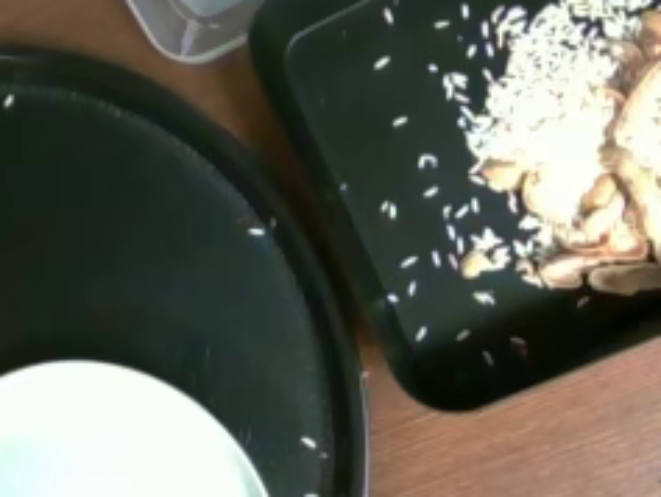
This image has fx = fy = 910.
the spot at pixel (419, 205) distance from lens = 40.4 cm
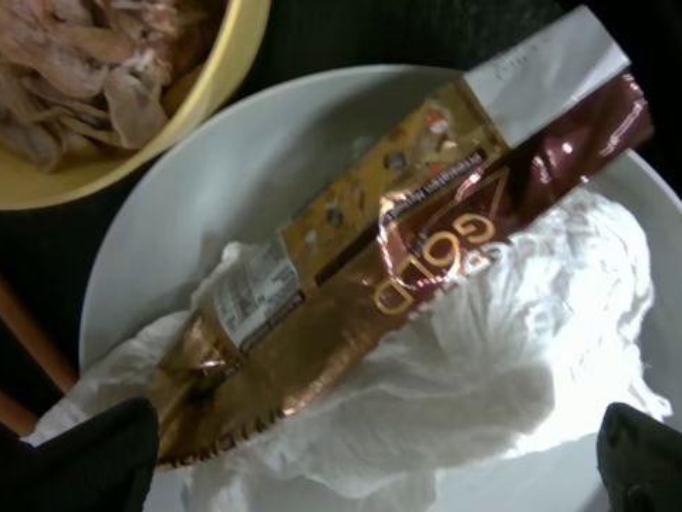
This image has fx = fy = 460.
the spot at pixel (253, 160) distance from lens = 12.6 cm
